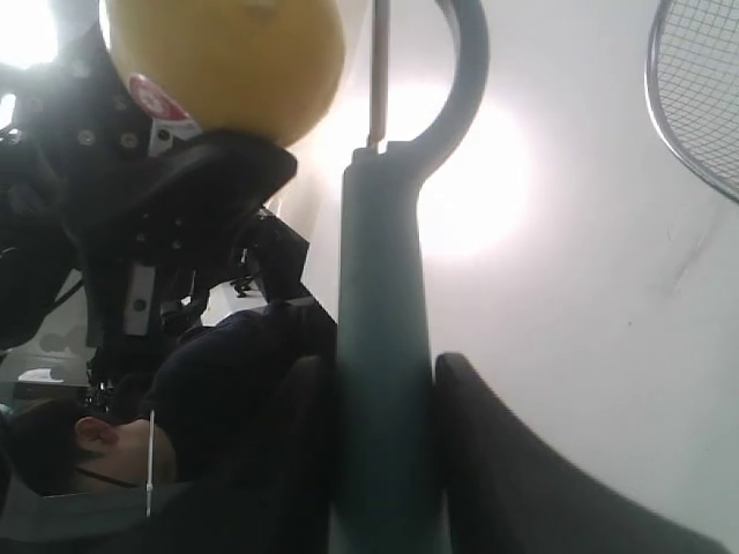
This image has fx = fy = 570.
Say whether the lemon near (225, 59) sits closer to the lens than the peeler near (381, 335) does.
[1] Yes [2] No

2

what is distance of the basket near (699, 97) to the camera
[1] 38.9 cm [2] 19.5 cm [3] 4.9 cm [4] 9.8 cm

1

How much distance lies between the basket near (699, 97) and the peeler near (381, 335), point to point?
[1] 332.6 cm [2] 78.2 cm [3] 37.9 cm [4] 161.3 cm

3

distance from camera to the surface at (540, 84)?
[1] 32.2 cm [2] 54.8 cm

2

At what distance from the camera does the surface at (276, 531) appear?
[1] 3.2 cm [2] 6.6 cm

2

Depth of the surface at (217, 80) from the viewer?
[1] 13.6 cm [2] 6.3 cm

1

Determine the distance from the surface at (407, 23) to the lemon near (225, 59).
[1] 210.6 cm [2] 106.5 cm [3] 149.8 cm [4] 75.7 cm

4

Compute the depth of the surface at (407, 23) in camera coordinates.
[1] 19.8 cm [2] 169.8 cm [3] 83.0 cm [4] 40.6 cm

3

